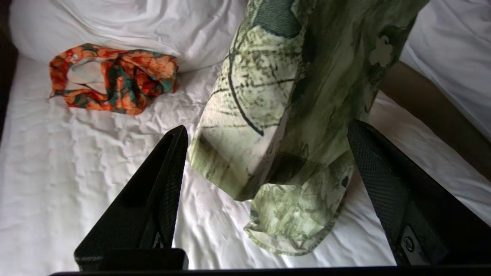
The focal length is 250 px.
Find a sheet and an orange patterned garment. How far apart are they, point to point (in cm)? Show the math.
Sheet: pixel (75, 150), depth ≈ 71.1 cm
Orange patterned garment: pixel (106, 79), depth ≈ 75.4 cm
Gap in the image plane ≈ 22.7 cm
Depth gap = 75.4 - 71.1 = 4.3 cm
Distance = √(gap in the image plane² + depth gap²) = √(22.7² + 4.3²) = 23.1 cm
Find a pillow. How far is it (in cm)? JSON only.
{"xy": [185, 29], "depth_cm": 82.7}
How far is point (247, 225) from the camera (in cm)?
54.8
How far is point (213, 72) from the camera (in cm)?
90.9
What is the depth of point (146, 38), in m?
0.82
